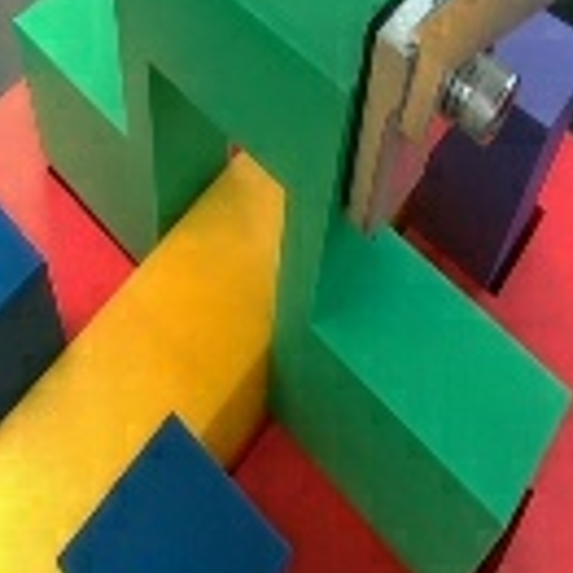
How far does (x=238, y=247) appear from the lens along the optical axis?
183mm

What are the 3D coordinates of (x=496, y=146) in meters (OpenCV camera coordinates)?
(0.056, -0.028, 0.186)

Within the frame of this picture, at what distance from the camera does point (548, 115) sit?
17.4cm

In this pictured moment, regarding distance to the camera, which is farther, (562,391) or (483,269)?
(483,269)

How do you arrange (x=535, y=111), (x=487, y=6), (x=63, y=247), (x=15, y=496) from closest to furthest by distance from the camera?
(x=487, y=6), (x=15, y=496), (x=535, y=111), (x=63, y=247)

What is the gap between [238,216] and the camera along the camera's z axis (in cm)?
18.8

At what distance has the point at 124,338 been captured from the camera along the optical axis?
170 mm

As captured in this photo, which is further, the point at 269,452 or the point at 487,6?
the point at 269,452

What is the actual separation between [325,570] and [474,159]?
92 millimetres

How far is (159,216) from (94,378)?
0.043 m

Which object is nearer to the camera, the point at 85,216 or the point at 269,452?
the point at 269,452

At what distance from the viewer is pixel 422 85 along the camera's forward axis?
0.369 ft

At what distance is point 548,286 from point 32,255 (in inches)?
6.11

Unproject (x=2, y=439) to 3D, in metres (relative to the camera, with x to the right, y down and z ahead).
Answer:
(-0.066, 0.027, 0.156)

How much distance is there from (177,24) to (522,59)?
94 mm

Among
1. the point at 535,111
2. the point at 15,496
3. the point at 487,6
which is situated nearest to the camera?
the point at 487,6

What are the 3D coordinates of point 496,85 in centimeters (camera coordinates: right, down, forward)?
(3.4, -2.4, 11.2)

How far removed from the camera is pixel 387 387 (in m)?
0.157

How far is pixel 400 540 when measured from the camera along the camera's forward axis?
0.172 meters

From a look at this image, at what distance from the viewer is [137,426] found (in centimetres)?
16.1

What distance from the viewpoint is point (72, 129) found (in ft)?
0.651

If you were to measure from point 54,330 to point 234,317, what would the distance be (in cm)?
4.5

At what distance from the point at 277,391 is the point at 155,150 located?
0.191ft
